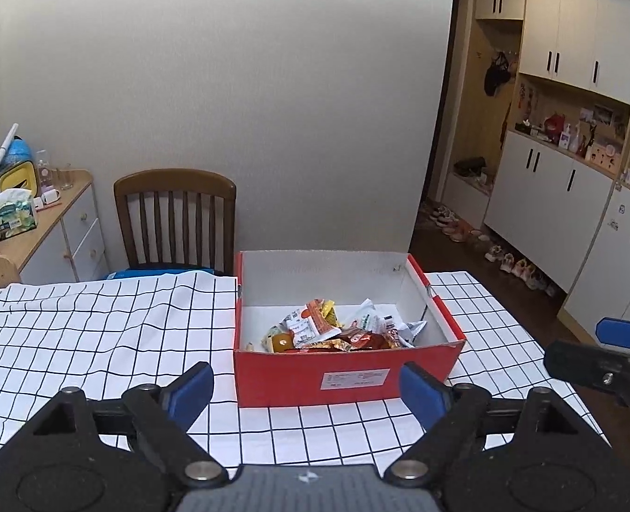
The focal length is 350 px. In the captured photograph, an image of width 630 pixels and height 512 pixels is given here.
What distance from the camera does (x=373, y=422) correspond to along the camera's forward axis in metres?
0.40

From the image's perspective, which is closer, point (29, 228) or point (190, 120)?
point (29, 228)

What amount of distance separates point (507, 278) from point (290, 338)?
226.0cm

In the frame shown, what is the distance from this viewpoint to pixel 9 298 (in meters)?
0.48

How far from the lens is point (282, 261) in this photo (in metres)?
0.53

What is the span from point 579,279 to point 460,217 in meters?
1.29

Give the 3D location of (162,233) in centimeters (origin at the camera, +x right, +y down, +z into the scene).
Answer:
(-55.2, -8.7, 118.8)

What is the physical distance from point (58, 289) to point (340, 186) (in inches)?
40.01

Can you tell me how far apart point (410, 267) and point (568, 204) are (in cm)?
189.9

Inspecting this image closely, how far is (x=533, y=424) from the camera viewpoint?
68 millimetres

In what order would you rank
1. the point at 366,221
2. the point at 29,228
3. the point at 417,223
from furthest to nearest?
the point at 417,223, the point at 366,221, the point at 29,228

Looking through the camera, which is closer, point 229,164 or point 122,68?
point 122,68

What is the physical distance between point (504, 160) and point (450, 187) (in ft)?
2.37

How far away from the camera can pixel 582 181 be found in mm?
1624

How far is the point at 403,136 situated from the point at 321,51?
446mm

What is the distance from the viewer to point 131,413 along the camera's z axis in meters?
0.08

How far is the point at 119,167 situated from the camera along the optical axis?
3.415 feet

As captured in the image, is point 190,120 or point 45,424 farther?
point 190,120

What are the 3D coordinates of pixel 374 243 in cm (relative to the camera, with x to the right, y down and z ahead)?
(25.2, -5.5, 147.6)

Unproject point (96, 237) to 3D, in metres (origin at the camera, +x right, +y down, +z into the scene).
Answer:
(-0.762, -0.079, 1.055)

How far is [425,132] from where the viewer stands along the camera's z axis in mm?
1268

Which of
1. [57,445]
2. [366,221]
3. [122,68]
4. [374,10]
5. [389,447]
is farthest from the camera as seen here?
[366,221]

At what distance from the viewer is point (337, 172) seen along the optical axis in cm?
126.9
